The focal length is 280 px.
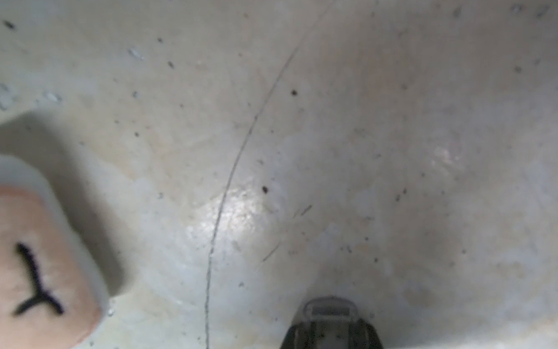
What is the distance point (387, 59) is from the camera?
0.059 m

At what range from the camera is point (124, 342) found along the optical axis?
0.098 m

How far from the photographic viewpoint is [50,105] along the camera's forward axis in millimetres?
72

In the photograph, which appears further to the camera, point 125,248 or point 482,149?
point 125,248

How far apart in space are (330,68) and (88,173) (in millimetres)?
63

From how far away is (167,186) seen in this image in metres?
0.076

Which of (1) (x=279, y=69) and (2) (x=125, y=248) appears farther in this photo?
(2) (x=125, y=248)

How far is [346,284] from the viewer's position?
0.262ft

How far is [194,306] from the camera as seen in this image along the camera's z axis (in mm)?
89

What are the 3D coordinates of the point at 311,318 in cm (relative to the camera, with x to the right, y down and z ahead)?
(1.0, 4.0, 8.3)

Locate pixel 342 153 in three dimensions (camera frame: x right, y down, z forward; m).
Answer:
(0.016, -0.005, 0.067)

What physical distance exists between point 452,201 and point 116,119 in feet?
0.275

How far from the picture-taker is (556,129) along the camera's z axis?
0.059 metres

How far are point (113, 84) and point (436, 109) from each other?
72 mm

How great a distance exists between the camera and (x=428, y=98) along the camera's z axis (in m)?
0.060

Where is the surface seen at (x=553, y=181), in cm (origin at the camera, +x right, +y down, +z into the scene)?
(7.0, 0.2, 6.3)

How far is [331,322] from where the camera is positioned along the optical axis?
0.263ft

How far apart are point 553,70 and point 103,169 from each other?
0.106 meters

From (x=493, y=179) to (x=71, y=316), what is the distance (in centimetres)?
11.2

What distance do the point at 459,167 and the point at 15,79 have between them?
10.2 centimetres
